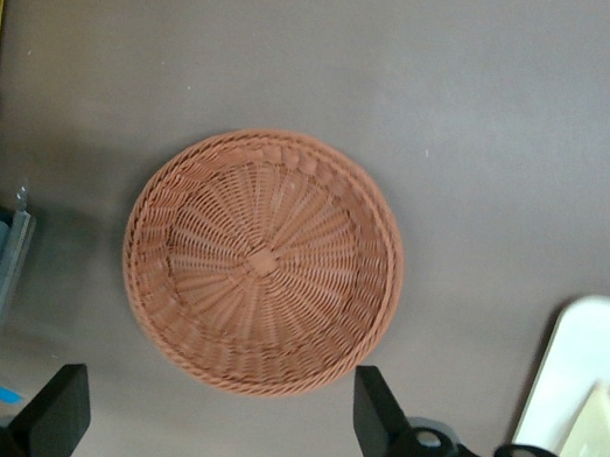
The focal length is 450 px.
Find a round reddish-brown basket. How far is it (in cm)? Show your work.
Pixel: (264, 253)
Opposite edges: (123, 262), (401, 262)
Span in the image = 401 − 123 = 278 px
True span ≈ 29.2 cm
Depth = focal length × true span ÷ span in the image = 450 × 29.2 ÷ 278 = 47.3 cm
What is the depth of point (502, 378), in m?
0.537
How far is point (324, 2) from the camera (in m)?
0.463
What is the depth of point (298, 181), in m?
0.490
